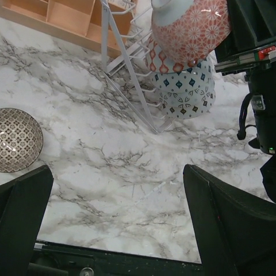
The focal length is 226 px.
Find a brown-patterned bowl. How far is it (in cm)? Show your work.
Pixel: (7, 140)
Opposite edges: (7, 108), (7, 172)
Apparent size = 172 - 108 = 64 px
Real size ~ 11.5 cm
Depth = focal length * real size / apparent size = 226 * 11.5 / 64 = 40.6 cm
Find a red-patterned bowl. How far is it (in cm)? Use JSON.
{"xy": [193, 29], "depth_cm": 23.2}
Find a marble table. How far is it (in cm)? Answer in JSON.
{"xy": [115, 161], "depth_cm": 50.9}
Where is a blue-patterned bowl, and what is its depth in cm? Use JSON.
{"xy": [184, 89], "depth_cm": 39.2}
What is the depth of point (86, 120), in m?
0.497
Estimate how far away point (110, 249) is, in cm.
49.4
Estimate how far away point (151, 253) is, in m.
0.519
